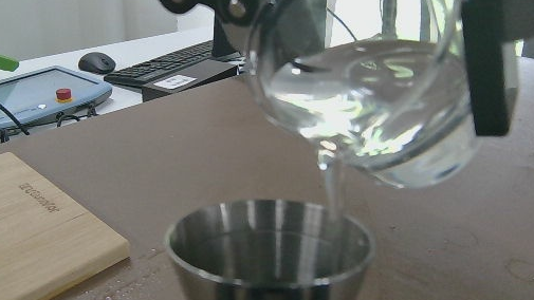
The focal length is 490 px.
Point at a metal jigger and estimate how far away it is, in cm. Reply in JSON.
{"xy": [270, 255], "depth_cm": 13.2}
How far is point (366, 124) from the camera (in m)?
0.125
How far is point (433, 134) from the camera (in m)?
0.126
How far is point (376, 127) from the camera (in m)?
0.125
